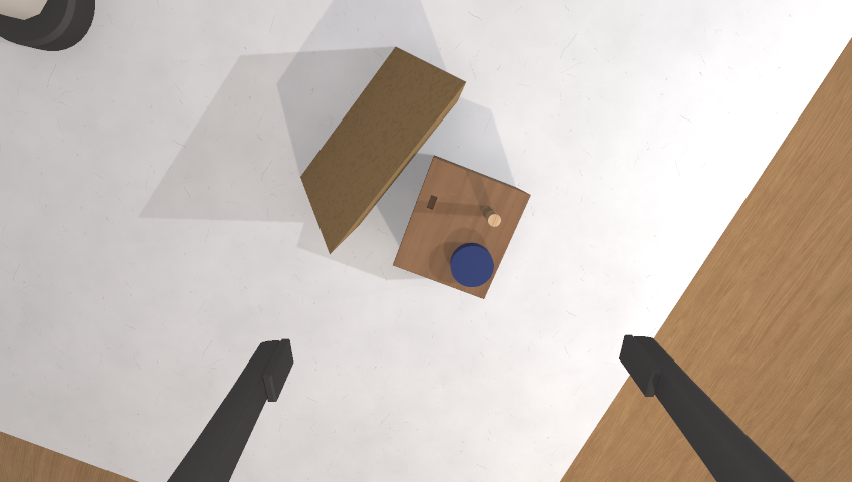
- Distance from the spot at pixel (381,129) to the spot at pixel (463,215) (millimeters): 86 millimeters
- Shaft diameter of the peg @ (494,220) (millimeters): 8 millimeters
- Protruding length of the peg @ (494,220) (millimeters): 36 millimeters
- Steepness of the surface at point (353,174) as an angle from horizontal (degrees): 57 degrees
